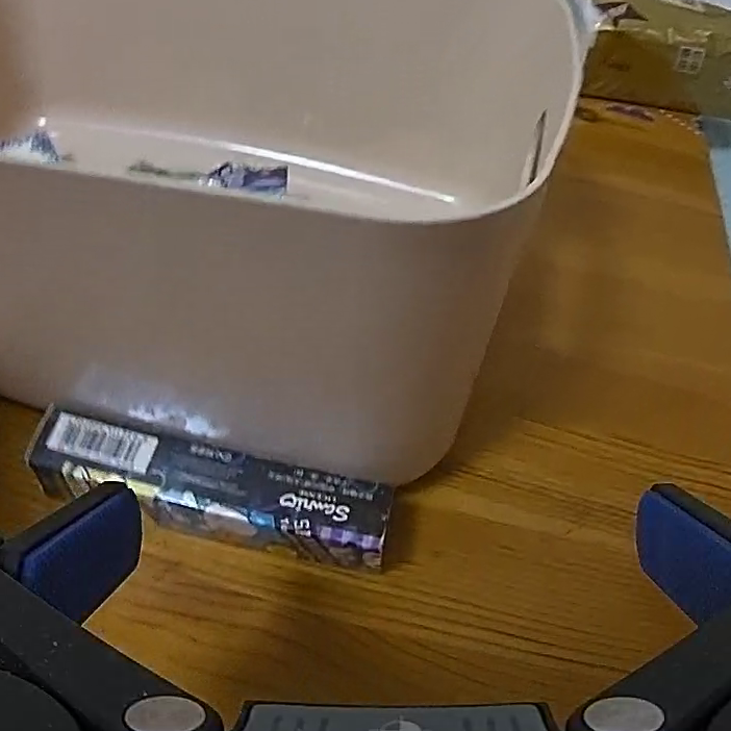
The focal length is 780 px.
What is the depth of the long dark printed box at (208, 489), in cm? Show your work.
Physical size ≈ 2.7 cm
Edges: (197, 534), (219, 448)
Size in the image = √((219 − 197)² + (534 − 448)²) = 89 px
Distance from the camera = focal length × physical size ÷ size in the image = 780 × 2.7 ÷ 89 = 23.7 cm
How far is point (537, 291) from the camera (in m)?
0.340
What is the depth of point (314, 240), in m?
0.166
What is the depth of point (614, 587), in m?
0.233
